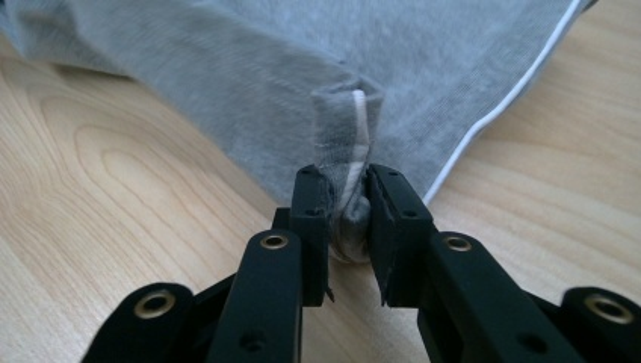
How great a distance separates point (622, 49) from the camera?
17.8 cm

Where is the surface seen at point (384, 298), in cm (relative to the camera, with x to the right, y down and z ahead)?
(1.5, 2.8, 7.8)

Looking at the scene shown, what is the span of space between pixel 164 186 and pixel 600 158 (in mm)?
185

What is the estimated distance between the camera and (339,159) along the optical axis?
0.095 m

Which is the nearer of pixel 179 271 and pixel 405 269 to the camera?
pixel 405 269

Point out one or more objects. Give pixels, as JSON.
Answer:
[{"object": "cloth", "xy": [227, 68]}]

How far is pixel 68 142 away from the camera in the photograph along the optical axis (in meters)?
0.145

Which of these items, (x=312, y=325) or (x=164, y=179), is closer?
(x=312, y=325)

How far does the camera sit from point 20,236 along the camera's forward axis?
0.400 ft

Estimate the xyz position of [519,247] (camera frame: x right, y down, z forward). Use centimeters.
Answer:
(7.3, 2.4, 12.0)

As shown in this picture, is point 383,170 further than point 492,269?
Yes

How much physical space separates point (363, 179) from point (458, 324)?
0.165ft

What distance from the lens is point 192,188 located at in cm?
13.2

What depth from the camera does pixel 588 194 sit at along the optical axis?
131 millimetres

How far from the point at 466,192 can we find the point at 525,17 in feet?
0.235

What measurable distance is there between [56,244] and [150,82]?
7.4 centimetres

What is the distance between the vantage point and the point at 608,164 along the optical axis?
139mm

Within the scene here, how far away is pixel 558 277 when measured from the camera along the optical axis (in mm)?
114
